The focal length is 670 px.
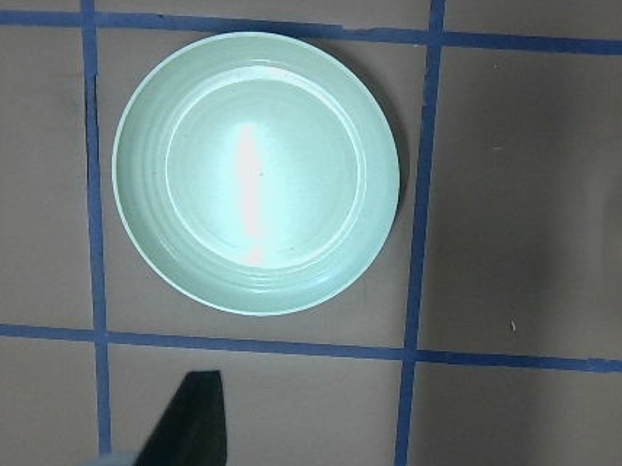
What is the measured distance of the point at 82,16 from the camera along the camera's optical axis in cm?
48.8

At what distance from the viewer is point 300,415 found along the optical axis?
528mm

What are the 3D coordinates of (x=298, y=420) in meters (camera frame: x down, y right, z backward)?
(0.146, -0.009, -0.529)

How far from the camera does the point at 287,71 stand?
475mm

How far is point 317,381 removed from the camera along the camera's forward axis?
0.52m

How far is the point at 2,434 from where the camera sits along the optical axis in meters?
0.56

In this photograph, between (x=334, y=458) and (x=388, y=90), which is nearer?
(x=388, y=90)

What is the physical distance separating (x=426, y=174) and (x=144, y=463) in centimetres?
39.4

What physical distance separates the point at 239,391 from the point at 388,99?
0.25 metres

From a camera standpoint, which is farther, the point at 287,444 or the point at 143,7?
the point at 287,444

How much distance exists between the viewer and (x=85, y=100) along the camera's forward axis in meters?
0.50

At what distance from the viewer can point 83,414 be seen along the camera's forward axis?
21.52 inches

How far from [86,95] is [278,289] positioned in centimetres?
19.7

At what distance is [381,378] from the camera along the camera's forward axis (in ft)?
1.69

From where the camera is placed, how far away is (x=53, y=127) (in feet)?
1.66

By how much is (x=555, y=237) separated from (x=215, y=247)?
0.25 meters

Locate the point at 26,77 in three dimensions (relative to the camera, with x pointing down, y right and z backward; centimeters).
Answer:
(-11.2, -20.3, -50.1)

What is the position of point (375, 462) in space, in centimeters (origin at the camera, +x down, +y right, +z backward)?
(18.0, 5.1, -52.8)

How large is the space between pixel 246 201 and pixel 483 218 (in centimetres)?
17.3

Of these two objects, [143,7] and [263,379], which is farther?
[263,379]

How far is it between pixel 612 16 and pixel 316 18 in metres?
0.21
